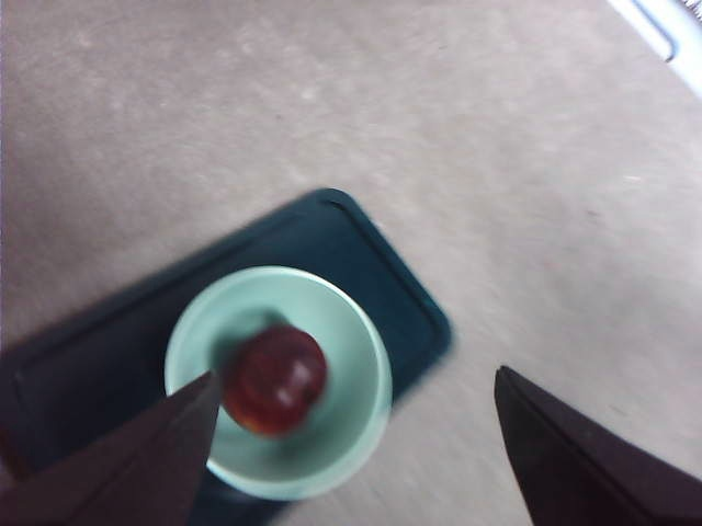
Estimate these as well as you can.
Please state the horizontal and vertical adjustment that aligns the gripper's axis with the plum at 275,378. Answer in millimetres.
49mm to the left, 91mm down

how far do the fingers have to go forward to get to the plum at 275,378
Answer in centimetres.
14.0cm

